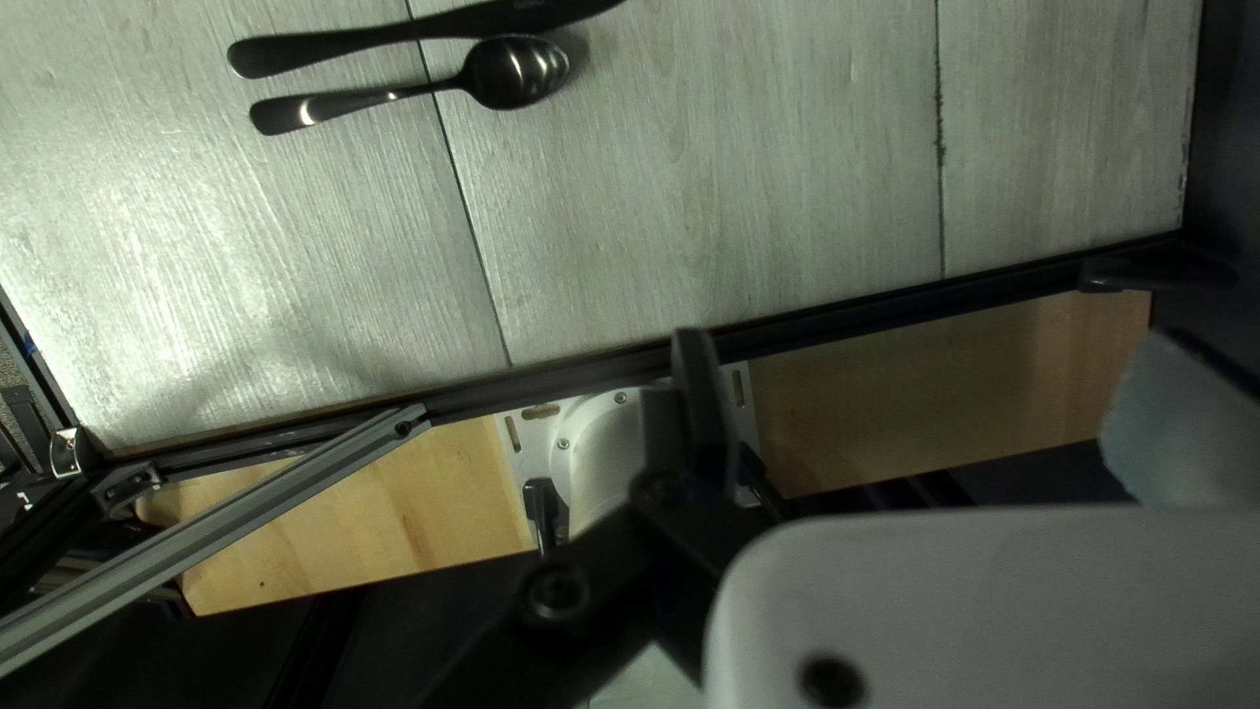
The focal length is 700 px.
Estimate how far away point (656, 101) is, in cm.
42.9
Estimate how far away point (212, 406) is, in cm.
50.4
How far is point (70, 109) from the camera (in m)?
0.42
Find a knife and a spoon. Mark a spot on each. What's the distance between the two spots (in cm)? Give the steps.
Knife: at (260, 55), depth ≈ 41.1 cm
Spoon: at (514, 72), depth ≈ 40.1 cm
Difference across the image ≈ 15.1 cm
Depth difference = 41.1 − 40.1 = 1.0 cm
Distance = √(difference across the image² + depth difference²) = √(15.1² + 1.0²) = 15.1 cm
